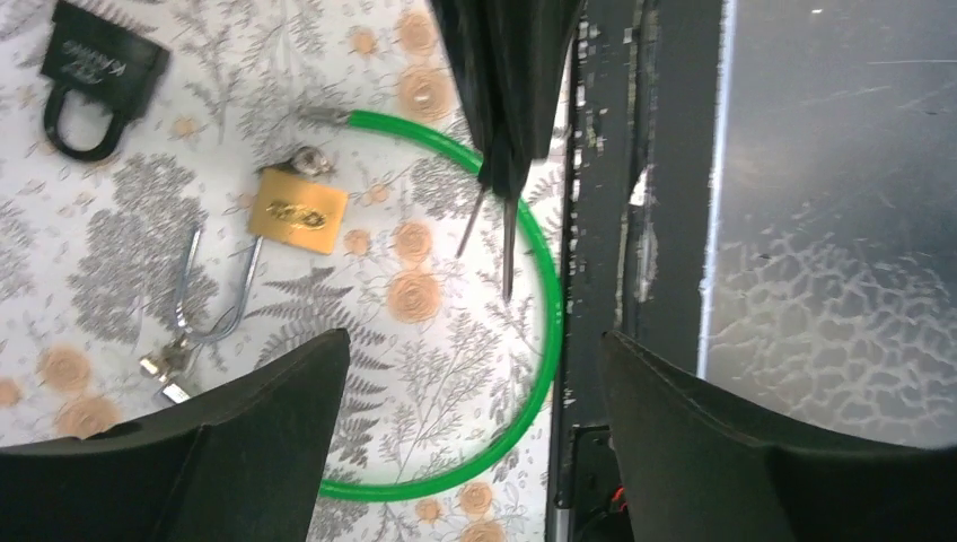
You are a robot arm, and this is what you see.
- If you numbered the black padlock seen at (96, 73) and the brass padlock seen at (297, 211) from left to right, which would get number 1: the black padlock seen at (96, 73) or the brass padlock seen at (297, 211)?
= the black padlock
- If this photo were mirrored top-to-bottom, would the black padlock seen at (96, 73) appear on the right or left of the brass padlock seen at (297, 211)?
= left
